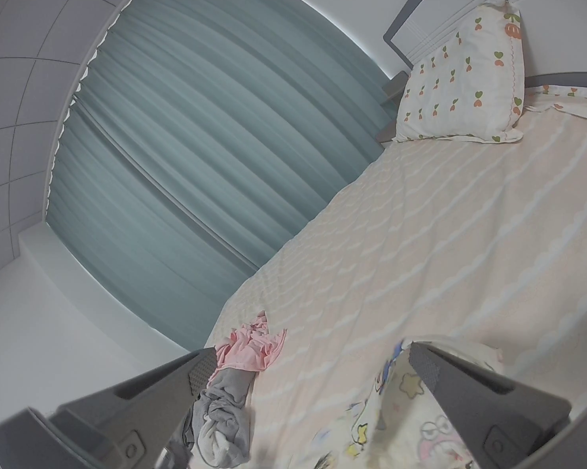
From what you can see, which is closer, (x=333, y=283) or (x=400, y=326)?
(x=400, y=326)

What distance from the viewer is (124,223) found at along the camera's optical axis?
1.607 m

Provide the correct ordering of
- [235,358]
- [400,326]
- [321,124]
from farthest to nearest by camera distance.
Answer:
[321,124], [235,358], [400,326]

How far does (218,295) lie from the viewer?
6.024 ft

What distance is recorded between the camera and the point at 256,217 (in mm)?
1515

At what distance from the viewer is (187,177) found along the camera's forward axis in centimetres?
142.9

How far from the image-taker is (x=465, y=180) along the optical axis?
1.133 ft

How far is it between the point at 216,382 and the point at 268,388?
0.584 ft

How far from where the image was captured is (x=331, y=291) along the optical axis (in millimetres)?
490

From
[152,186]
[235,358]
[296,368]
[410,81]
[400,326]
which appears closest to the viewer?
[400,326]

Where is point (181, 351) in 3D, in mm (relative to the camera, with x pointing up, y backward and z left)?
(-1407, -2114, 1405)

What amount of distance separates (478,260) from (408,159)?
1.812ft

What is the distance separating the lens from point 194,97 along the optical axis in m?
1.216

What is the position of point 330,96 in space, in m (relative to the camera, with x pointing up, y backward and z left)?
(0.916, -1.196, -0.230)

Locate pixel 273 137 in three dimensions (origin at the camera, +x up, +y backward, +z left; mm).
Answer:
(649, -1304, 138)

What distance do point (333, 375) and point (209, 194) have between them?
4.807ft

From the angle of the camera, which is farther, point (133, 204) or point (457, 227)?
point (133, 204)

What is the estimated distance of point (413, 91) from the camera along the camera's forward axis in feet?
2.216

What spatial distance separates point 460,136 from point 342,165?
3.045ft

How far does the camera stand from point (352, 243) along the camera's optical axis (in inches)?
22.86

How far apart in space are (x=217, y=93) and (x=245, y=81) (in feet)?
0.661

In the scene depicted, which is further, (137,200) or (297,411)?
(137,200)

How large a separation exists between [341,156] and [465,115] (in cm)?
97.7
